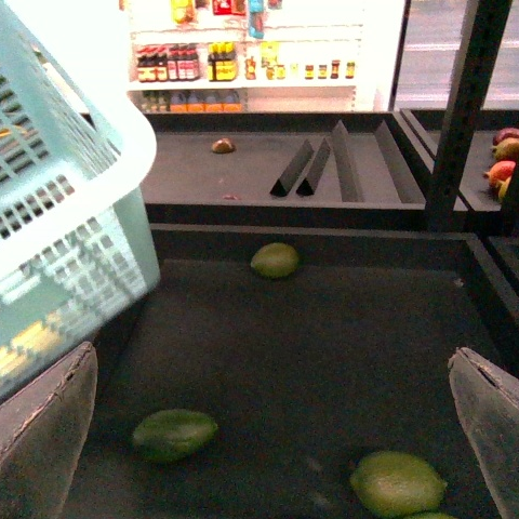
how much to nudge the hand left or right for the basket @ column 12, row 216
Round it.
Left: 25 centimetres.
Along the approach axis only, how far from the fingertips to the basket @ column 12, row 216? Round it.
34 centimetres.
